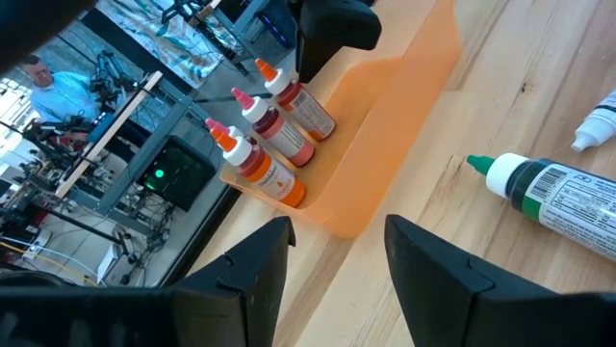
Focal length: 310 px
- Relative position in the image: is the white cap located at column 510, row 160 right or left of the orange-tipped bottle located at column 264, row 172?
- right
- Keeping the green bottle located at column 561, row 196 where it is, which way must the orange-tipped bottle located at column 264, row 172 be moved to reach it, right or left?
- right
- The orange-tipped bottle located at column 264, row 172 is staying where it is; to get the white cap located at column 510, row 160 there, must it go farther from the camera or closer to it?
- farther
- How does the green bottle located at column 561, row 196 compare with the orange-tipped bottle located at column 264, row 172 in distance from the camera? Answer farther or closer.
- closer
